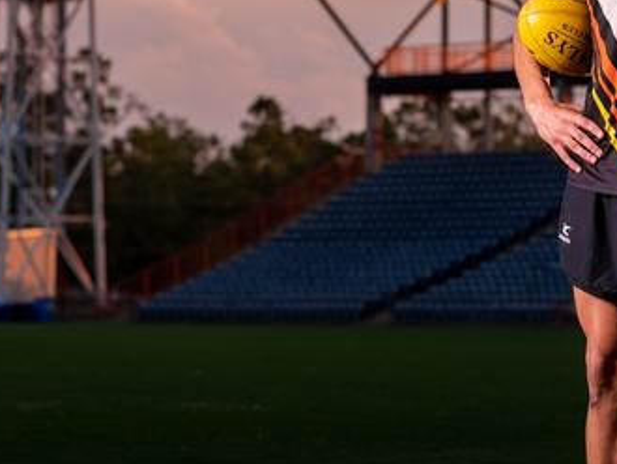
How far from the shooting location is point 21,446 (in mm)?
14362

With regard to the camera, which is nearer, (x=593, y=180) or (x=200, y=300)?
(x=593, y=180)

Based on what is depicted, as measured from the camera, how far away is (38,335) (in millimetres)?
39951

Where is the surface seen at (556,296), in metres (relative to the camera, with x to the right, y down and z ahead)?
(5.21, 1.36, 45.81)

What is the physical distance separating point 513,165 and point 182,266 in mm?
9464

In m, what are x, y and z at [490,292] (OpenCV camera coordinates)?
(3.96, 1.32, 47.36)

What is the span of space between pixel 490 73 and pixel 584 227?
1925 inches

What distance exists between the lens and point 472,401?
19639 mm

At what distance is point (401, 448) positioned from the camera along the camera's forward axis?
14385 mm

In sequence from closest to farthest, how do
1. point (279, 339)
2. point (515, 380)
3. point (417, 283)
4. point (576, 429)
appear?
point (576, 429) → point (515, 380) → point (279, 339) → point (417, 283)

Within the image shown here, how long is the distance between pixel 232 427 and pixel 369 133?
43376mm

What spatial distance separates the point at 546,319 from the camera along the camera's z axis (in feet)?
149

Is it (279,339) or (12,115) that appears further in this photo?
(12,115)

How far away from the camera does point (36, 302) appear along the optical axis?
5504 cm

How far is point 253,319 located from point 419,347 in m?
17.0

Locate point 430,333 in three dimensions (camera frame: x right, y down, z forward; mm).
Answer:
(2266, 1886, 40436)

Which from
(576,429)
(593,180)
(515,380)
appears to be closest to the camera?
(593,180)

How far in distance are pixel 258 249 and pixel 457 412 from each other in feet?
125

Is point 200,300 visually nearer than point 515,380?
No

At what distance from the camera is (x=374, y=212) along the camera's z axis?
55982mm

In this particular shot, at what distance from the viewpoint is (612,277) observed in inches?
266

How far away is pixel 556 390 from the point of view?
846 inches

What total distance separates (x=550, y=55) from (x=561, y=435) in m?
9.01
